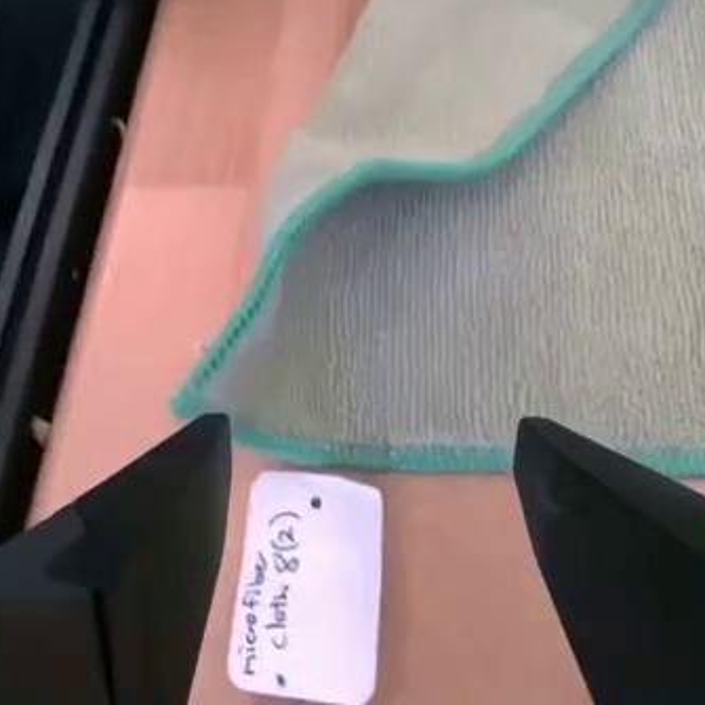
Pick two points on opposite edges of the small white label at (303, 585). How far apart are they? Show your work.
Actual size ≈ 3.5 cm
Endpoints: (239, 579), (379, 594)
Size in the image = sqrt((379 - 239)^2 + (594 - 579)^2) = 141 px
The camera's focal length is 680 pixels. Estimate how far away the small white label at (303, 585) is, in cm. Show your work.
Depth = focal length * actual size / size in the image = 680 * 3.5 / 141 = 16.9 cm
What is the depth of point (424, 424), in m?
0.173
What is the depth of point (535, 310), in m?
0.179
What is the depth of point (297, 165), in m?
0.206
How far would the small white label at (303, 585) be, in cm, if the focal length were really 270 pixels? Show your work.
Depth = focal length * actual size / size in the image = 270 * 3.5 / 141 = 6.7 cm
